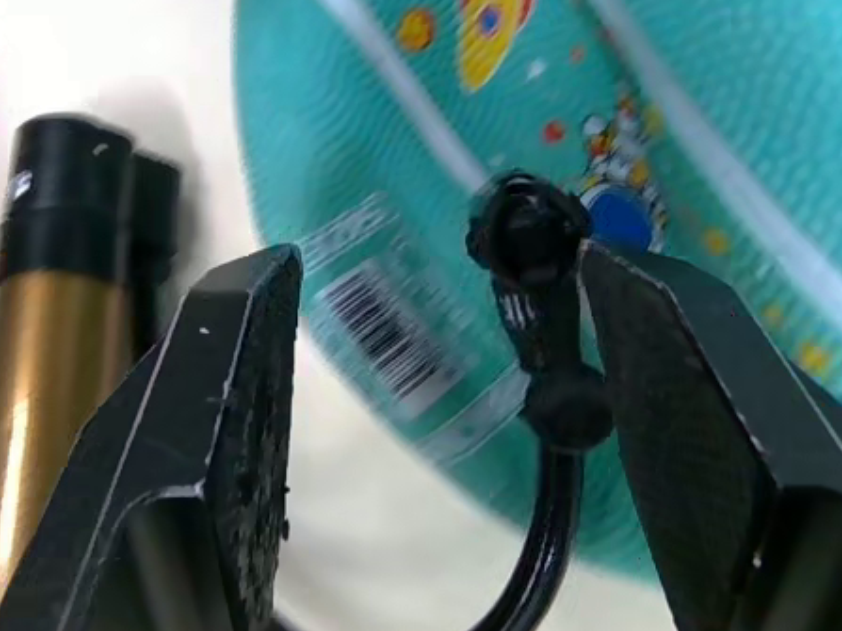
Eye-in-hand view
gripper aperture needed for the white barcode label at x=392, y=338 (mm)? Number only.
13

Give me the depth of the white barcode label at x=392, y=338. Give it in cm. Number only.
15.2

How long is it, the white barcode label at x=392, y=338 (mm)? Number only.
31

